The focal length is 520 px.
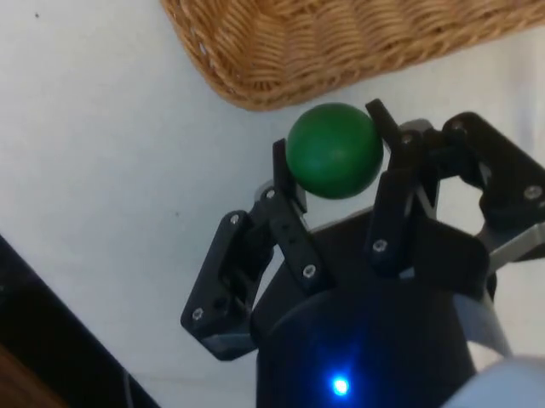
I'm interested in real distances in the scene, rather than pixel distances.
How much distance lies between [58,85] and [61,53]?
0.026 meters

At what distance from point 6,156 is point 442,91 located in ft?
1.143

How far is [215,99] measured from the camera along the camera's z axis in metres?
0.377

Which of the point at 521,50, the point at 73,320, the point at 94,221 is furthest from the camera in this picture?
the point at 73,320

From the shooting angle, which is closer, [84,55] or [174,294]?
[84,55]

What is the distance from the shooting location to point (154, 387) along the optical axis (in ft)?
2.197

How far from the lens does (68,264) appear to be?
1.707 feet

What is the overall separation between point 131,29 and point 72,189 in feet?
0.541

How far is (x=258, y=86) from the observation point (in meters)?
0.298

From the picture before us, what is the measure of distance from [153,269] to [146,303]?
0.057 meters

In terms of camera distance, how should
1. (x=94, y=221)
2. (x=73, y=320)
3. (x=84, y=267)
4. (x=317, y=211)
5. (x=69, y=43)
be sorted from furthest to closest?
(x=73, y=320) > (x=84, y=267) > (x=94, y=221) > (x=317, y=211) > (x=69, y=43)

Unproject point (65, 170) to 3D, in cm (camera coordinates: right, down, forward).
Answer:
(-17.5, -3.6, 43.7)

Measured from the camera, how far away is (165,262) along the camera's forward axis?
0.503m

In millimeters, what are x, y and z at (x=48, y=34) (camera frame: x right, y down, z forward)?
(-154, -123, 357)

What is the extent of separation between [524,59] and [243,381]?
474 millimetres

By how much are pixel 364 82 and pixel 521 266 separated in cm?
23.1

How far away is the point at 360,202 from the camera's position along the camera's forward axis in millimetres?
427

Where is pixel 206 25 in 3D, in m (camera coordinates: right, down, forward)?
(-0.037, -0.102, 0.283)

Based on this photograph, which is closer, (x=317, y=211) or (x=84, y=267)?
(x=317, y=211)

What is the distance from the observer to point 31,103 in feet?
1.301

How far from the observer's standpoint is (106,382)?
78.1 centimetres

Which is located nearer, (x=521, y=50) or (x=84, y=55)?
(x=521, y=50)

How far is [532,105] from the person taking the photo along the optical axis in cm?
35.5
